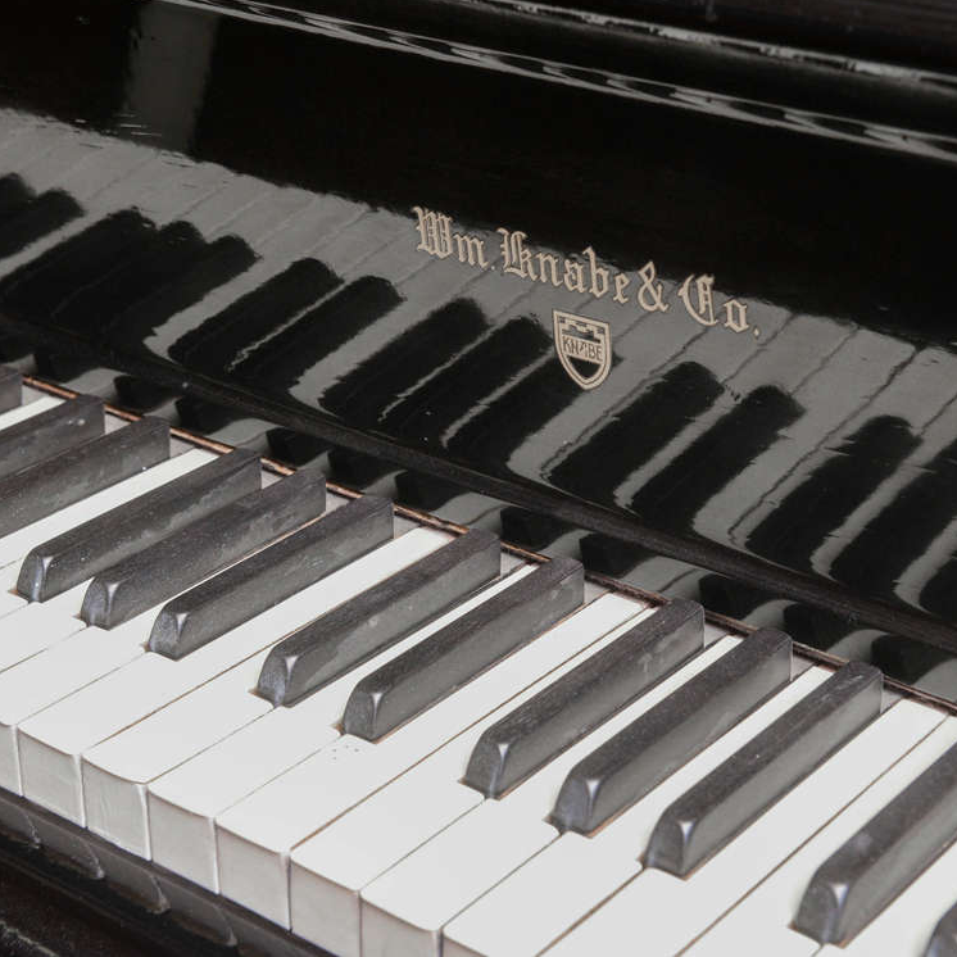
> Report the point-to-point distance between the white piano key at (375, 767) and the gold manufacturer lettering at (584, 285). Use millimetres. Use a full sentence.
The estimated distance from the gold manufacturer lettering at (584, 285) to the white piano key at (375, 767) is 139 millimeters.
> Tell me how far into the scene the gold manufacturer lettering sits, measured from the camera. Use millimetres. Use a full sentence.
From where the picture was taken, the gold manufacturer lettering is about 710 millimeters away.
